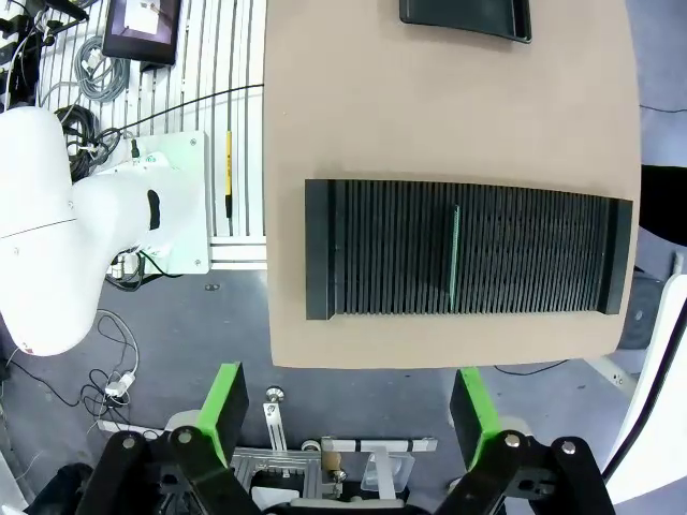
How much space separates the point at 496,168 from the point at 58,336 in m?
0.563

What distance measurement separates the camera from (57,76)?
561 mm

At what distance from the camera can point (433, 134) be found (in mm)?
482

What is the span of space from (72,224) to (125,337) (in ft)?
4.671

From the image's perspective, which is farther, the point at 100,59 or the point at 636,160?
the point at 100,59

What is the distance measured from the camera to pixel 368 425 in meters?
1.583

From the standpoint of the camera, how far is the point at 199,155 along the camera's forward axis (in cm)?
60.3

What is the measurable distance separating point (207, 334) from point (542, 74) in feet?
4.713

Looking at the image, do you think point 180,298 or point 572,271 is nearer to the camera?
point 572,271

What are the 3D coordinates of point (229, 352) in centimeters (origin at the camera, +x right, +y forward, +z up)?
(-46.4, 150.1, -34.2)

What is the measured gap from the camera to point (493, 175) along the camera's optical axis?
493 mm

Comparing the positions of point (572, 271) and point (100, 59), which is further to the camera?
point (100, 59)

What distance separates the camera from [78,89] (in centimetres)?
56.7

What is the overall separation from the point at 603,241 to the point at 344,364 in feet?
1.440

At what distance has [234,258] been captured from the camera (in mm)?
655

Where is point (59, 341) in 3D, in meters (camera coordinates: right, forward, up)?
(-0.276, 0.298, -0.071)

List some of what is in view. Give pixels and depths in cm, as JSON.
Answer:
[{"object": "rack", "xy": [462, 262], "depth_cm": 49.8}]

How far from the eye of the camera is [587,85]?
0.458m
